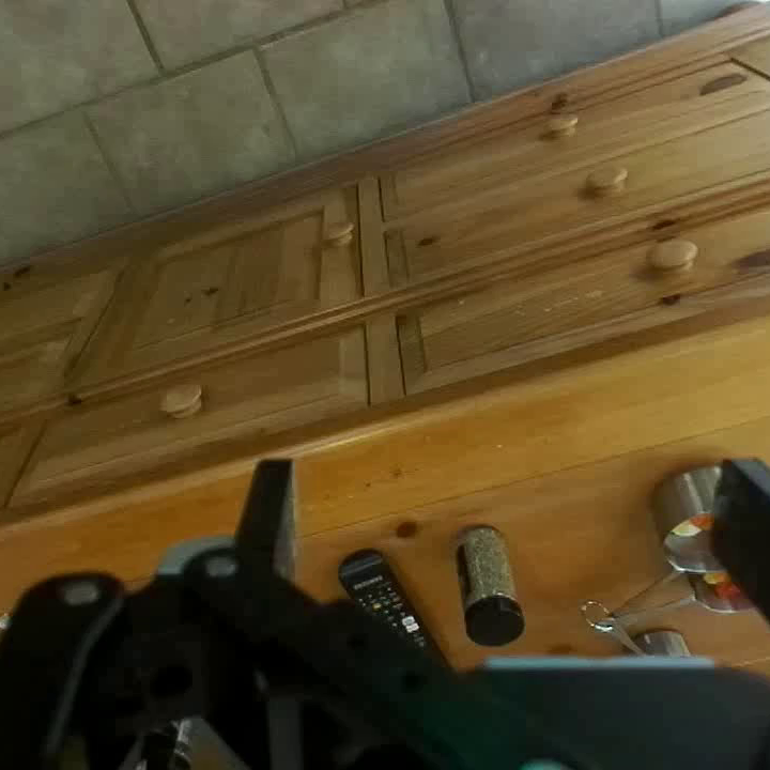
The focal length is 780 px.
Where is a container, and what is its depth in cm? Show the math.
Location: (490, 586)
Endpoints: (460, 589), (514, 582)
Size in the image = sqrt((514 - 460)**2 + (589 - 582)**2) = 54 px
Actual size ~ 4.1 cm
Depth = focal length * actual size / size in the image = 780 * 4.1 / 54 = 59.2 cm
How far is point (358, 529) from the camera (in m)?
0.64
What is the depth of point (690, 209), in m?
0.79
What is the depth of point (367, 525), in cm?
64.0
